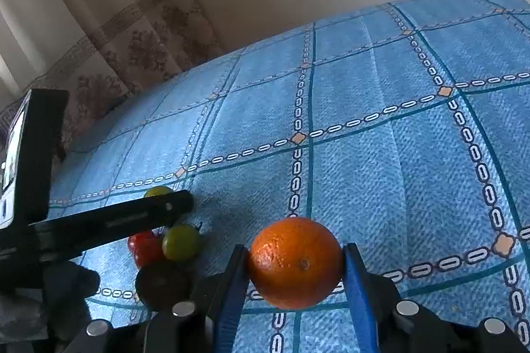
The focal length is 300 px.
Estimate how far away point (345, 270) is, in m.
0.112
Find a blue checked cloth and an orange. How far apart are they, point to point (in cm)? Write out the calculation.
Blue checked cloth: at (455, 137), depth ≈ 17.9 cm
Orange: at (296, 261), depth ≈ 10.8 cm
Gap in the image plane ≈ 12.1 cm
Depth gap = 17.9 − 10.8 = 7.1 cm
Straight-line distance = √(gap in the image plane² + depth gap²) = √(12.1² + 7.1²) = 14.0 cm
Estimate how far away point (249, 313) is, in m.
0.162
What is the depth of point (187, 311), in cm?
7.6
